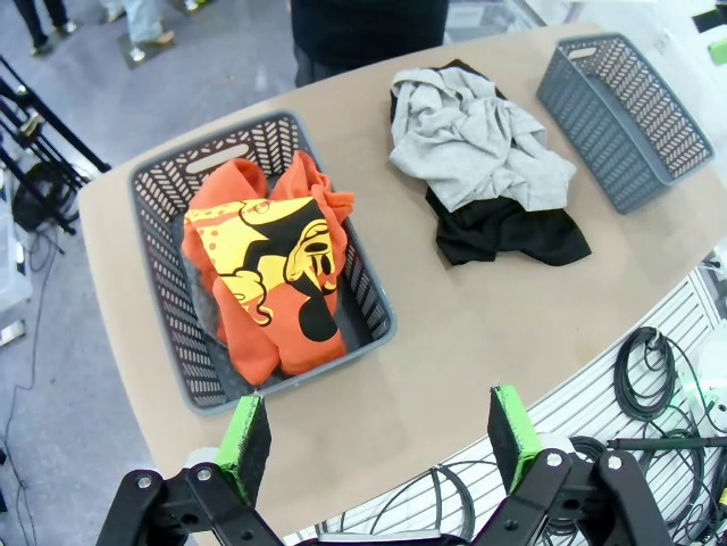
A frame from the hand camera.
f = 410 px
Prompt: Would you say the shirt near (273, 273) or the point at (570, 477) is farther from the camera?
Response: shirt near (273, 273)

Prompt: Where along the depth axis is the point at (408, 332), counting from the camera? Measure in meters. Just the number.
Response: 0.524

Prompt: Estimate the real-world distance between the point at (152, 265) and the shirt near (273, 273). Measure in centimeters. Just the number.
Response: 17.1

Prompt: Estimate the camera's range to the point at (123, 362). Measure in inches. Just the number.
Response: 19.0

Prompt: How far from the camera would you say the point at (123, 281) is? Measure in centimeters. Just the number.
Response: 51.7

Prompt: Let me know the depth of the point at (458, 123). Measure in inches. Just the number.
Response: 21.3

